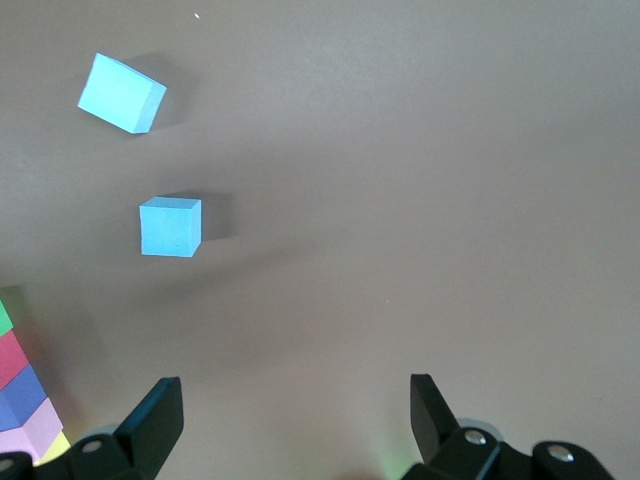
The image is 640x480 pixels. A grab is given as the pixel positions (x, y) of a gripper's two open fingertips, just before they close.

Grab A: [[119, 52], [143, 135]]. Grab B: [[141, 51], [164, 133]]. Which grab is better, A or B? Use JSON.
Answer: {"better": "A", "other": "slips"}

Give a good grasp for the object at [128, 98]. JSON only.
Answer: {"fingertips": [[113, 128], [142, 64]]}

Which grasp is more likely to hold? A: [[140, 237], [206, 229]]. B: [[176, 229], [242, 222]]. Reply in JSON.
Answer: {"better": "A", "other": "finger_hits_object"}

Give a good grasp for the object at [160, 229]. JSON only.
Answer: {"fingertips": [[171, 190], [174, 258]]}

